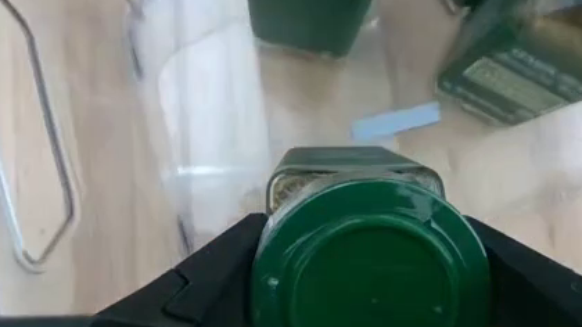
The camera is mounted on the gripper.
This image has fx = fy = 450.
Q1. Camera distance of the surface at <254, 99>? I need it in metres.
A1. About 0.219 metres from the camera.

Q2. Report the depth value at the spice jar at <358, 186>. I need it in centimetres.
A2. I'd say 8.0 centimetres.

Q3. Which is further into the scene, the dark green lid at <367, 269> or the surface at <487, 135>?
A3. That's the surface at <487, 135>.

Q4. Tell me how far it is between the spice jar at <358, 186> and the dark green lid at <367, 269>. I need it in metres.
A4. It comes to 0.015 metres.

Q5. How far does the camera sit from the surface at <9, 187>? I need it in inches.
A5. Close to 8.3 inches.

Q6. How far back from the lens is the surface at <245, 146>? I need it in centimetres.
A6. It's 21.7 centimetres away.

